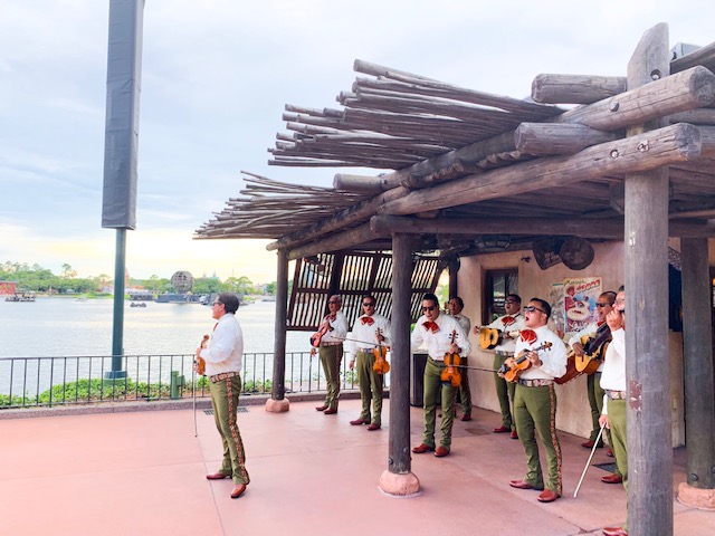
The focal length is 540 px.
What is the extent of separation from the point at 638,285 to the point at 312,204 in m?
3.14

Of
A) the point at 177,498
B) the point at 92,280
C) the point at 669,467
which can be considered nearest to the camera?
the point at 669,467

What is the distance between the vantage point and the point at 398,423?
4641 mm

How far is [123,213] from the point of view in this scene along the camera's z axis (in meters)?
9.70

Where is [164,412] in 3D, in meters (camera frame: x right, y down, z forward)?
(-2.73, 2.05, 7.61)

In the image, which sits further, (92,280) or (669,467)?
(92,280)

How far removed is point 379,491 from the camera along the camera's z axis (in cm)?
455

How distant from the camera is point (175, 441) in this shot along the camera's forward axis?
6047 millimetres

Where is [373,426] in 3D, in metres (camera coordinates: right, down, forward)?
(0.20, 1.97, 6.71)

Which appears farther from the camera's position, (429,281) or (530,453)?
(429,281)

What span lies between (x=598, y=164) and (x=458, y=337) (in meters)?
3.22

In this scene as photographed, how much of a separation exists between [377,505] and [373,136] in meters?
2.84

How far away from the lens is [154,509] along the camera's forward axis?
412 cm

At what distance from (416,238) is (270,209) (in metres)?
1.52

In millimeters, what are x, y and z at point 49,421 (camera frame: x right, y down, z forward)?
(-3976, 1984, 6941)

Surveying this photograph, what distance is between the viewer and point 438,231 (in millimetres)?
4715

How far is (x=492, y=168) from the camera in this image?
3539 millimetres

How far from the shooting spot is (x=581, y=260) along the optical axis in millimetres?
6207

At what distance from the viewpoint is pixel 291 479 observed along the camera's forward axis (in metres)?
4.86

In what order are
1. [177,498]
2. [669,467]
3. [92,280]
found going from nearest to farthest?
[669,467], [177,498], [92,280]

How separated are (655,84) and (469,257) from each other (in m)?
5.82

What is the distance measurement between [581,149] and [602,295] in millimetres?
2443

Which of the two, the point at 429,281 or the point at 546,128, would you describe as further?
the point at 429,281
